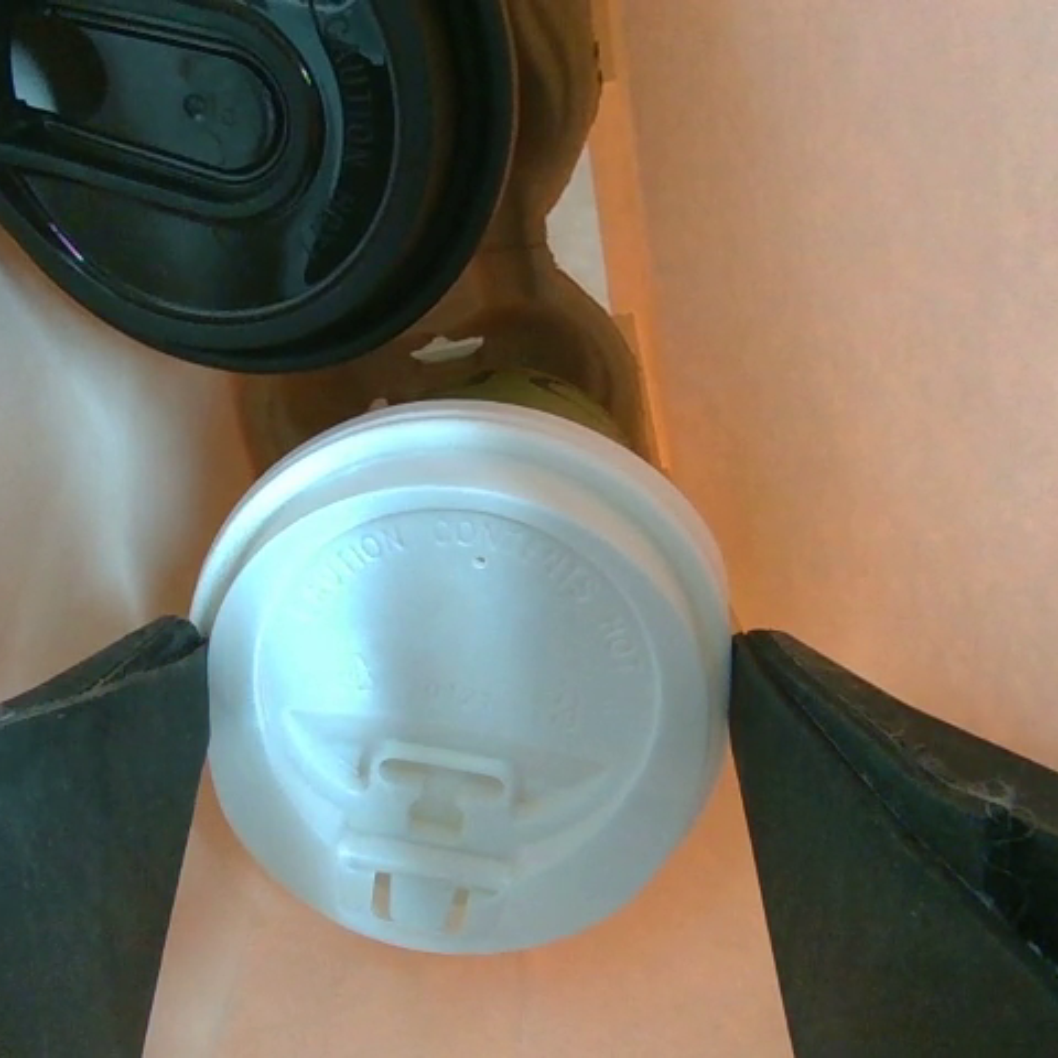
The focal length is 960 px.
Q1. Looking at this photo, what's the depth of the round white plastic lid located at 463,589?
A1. About 127 mm.

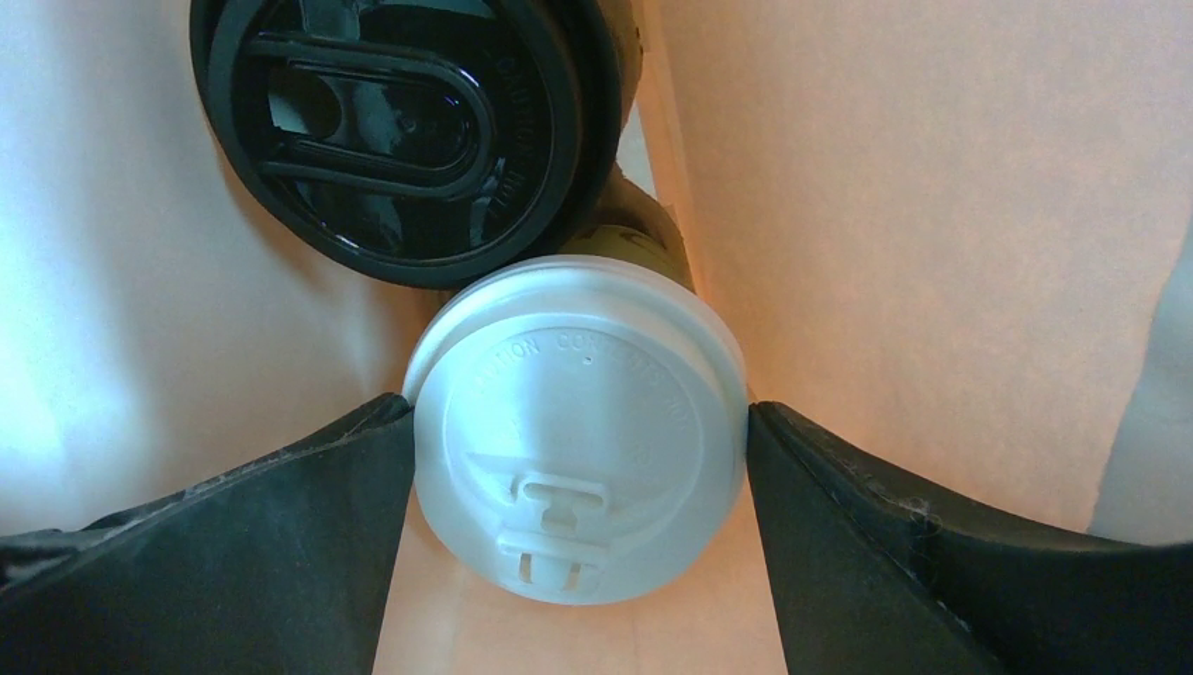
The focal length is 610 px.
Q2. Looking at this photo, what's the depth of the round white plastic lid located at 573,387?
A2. About 131 mm.

